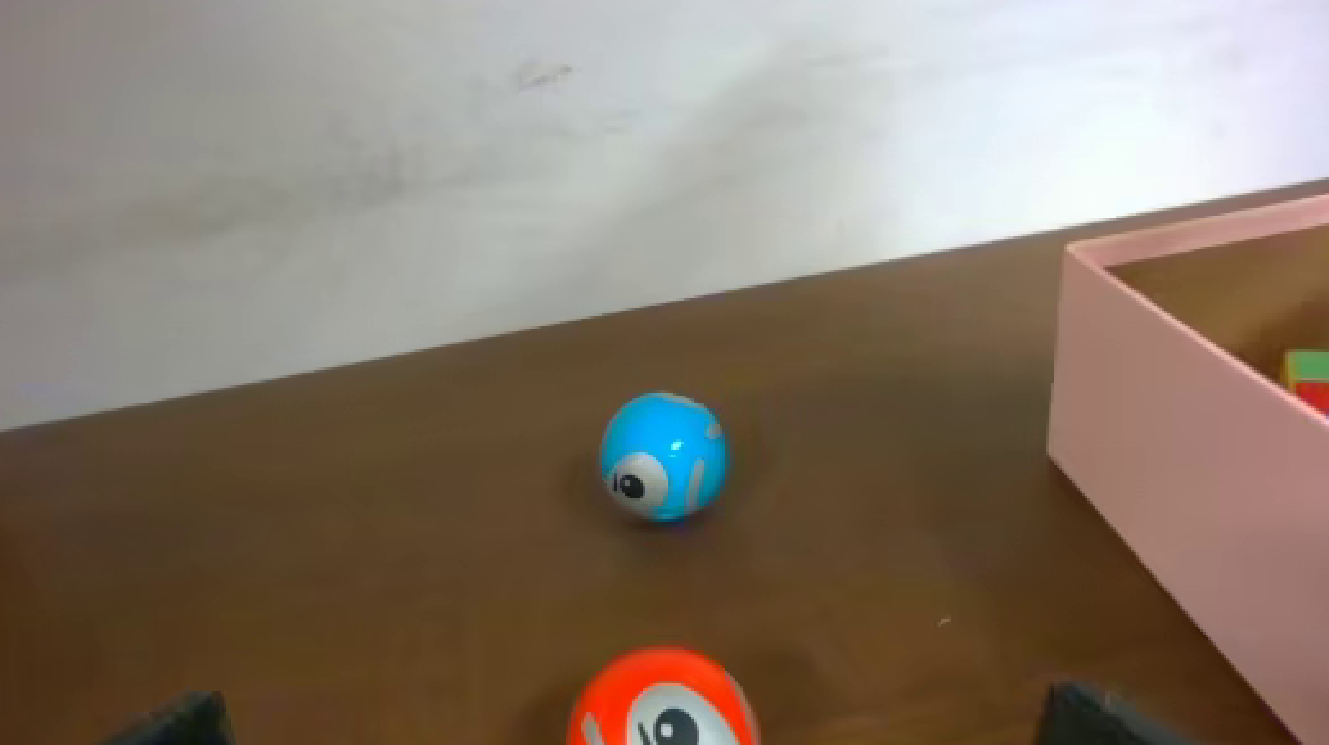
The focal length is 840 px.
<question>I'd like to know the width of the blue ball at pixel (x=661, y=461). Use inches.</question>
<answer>2.3</answer>
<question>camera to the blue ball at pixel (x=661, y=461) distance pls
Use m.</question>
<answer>0.365</answer>
